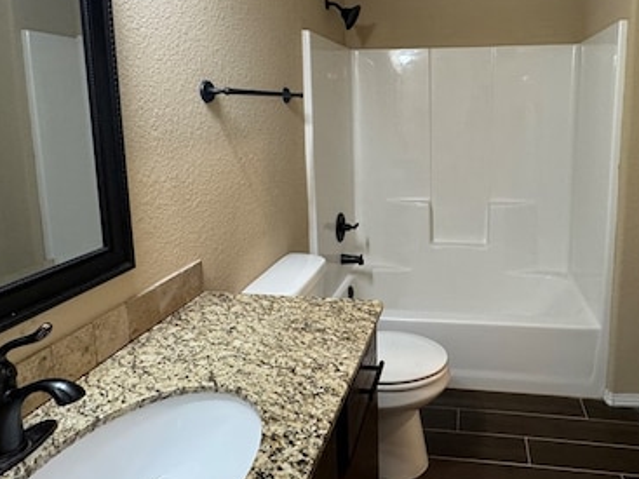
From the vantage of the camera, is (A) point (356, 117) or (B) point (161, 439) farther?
(A) point (356, 117)

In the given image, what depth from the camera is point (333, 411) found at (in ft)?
3.00

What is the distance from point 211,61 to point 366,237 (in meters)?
1.89

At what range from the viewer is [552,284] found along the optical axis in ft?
8.79

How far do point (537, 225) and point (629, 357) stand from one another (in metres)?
0.96

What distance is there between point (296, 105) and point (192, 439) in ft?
4.75

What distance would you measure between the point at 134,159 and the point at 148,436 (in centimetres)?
61

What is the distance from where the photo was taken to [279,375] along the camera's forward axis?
103 cm

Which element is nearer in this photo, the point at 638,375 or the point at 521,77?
the point at 638,375

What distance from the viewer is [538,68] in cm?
249

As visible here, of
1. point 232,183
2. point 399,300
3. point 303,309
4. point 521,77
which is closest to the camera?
point 303,309

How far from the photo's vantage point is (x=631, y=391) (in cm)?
210

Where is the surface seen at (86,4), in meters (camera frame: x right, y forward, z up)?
(-0.48, 1.02, 0.50)

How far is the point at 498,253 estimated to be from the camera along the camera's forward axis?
2883 mm

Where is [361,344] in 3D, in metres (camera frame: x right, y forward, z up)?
(0.11, 1.14, -0.24)

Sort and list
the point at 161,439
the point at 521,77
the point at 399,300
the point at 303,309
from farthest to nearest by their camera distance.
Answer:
the point at 399,300 > the point at 521,77 > the point at 303,309 > the point at 161,439

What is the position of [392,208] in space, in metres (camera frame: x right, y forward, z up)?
(0.51, 3.06, 0.22)

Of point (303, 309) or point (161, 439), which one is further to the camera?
point (303, 309)

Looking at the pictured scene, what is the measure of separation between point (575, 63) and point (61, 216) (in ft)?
8.66

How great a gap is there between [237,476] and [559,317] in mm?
2007

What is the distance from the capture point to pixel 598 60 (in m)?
2.03

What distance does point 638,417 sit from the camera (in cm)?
203

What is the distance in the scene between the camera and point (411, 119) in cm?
286
